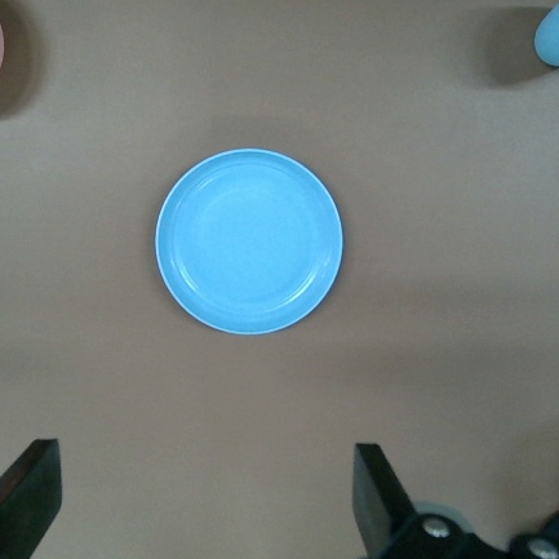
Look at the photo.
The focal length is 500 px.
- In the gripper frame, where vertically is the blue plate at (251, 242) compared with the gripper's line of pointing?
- up by 4.9 centimeters
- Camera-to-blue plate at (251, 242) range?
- 54.9 centimeters
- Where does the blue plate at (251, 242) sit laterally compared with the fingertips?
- right by 2.2 centimeters
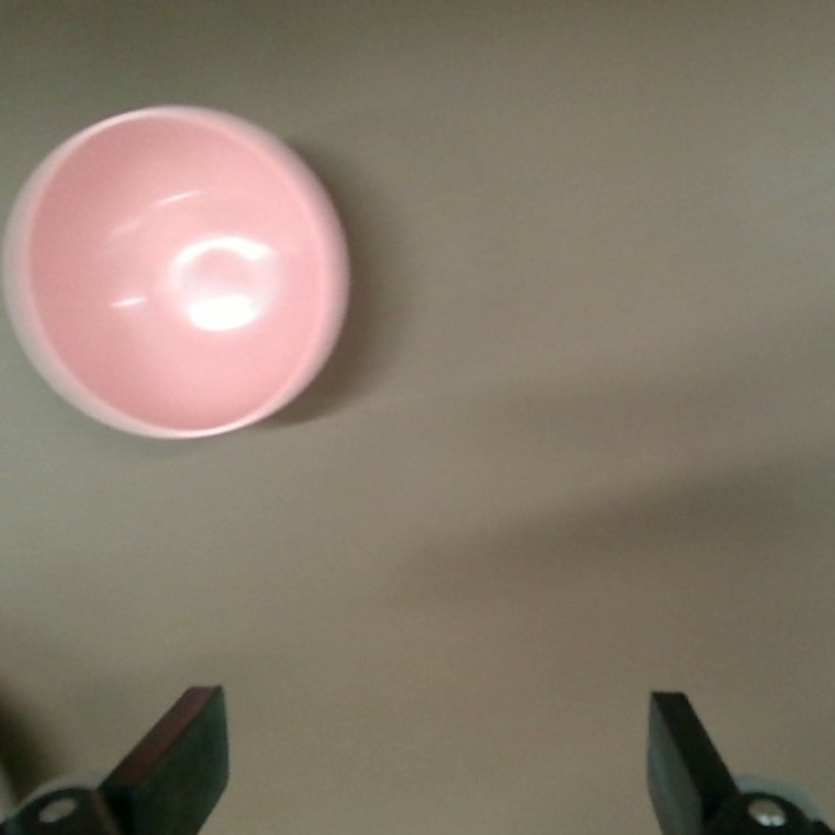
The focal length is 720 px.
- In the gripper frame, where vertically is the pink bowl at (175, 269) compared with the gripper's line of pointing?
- up by 12.3 centimeters
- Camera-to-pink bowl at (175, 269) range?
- 34.1 centimeters
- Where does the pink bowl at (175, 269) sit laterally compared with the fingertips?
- left by 13.9 centimeters
